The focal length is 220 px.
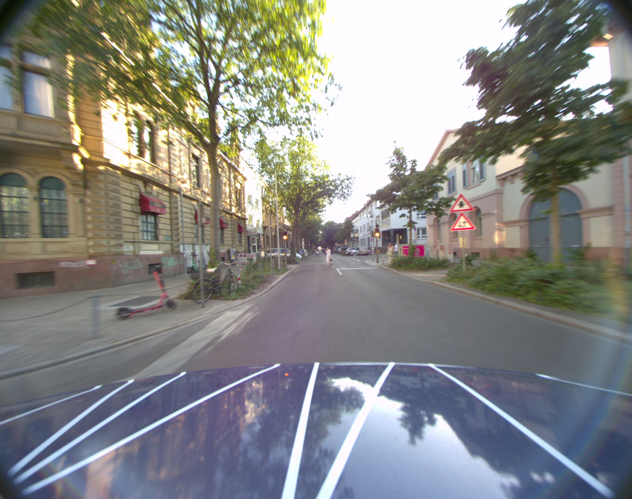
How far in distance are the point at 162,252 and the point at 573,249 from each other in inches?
811

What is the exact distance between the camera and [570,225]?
35.1 feet

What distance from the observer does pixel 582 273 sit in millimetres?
5869

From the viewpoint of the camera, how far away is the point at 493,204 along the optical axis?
47.5ft

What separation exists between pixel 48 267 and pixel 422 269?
16.7 meters

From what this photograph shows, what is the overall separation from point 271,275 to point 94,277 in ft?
24.3

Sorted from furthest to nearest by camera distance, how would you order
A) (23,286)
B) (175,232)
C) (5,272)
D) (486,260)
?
1. (486,260)
2. (175,232)
3. (23,286)
4. (5,272)

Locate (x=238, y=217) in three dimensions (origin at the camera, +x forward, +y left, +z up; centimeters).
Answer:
(2335, 830, 361)

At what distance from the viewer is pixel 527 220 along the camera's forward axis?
41.5 feet

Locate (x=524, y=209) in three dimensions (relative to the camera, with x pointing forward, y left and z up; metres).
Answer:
(12.76, -11.91, 2.41)

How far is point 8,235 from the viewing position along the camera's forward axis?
7546mm

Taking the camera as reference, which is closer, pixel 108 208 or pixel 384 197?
pixel 108 208

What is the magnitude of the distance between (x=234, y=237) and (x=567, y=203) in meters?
23.3

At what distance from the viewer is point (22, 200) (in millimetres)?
7763

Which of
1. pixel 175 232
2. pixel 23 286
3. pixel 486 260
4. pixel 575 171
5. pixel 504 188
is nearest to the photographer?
pixel 575 171

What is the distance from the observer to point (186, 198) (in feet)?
47.4

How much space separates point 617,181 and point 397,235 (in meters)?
31.0

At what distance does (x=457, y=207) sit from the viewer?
8845 millimetres

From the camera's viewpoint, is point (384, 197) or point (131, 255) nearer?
point (131, 255)

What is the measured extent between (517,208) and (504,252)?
275cm

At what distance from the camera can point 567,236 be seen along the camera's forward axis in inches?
426

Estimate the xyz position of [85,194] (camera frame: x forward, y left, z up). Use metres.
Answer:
(8.44, 8.80, 2.18)

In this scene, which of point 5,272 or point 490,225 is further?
point 490,225
